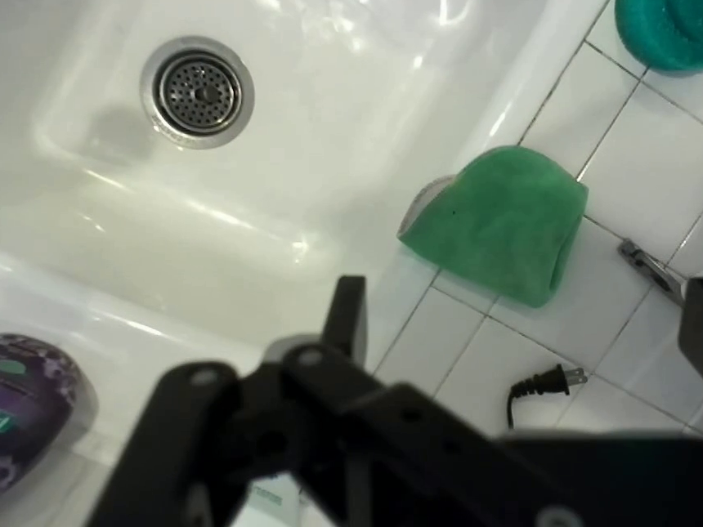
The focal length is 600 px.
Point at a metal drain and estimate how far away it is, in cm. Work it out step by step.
Location: (197, 87)
Endpoints: (197, 37), (197, 148)
Apparent size = 148 − 37 = 111 px
Physical size ≈ 11.3 cm
Depth = focal length × physical size ÷ apparent size = 600 × 11.3 ÷ 111 = 61.1 cm
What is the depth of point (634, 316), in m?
0.52
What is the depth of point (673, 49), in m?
0.43
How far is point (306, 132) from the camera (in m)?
0.65
